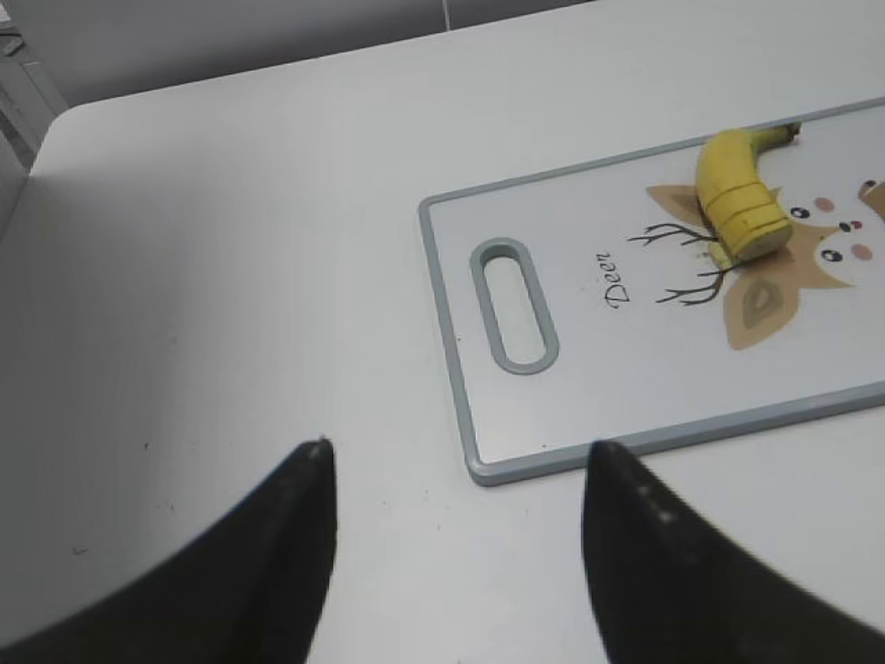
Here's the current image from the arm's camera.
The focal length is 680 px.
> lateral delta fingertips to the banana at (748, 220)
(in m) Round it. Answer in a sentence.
The sideways correction needed to align the end effector with the banana at (748, 220) is 0.17 m to the right.
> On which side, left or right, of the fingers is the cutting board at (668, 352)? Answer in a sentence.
For alignment with the cutting board at (668, 352), the direction of travel is right.
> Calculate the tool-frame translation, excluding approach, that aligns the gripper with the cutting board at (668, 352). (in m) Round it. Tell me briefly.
Move 0.12 m to the right and 0.08 m down.
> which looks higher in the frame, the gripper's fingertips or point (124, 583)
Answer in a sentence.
In the frame, the gripper's fingertips appear higher than point (124, 583).
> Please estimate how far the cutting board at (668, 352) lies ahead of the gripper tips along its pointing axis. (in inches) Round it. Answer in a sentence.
The axial distance from the jaws to the cutting board at (668, 352) is 10 in.
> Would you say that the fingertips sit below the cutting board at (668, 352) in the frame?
Yes.
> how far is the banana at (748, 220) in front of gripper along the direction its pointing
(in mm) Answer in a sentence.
Measured along the approach axis, the fingertips are short of the banana at (748, 220) by 297 mm.
